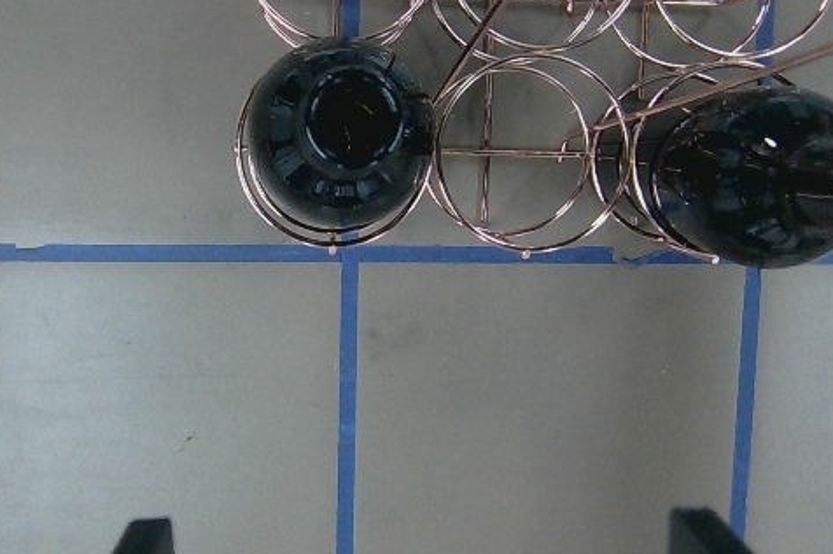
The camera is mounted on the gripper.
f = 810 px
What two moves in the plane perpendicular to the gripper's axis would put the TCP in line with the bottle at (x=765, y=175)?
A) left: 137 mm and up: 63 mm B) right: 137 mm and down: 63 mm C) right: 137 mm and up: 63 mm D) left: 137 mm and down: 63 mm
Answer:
C) right: 137 mm and up: 63 mm
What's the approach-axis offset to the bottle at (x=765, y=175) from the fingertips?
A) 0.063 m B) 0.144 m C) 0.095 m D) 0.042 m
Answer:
B) 0.144 m
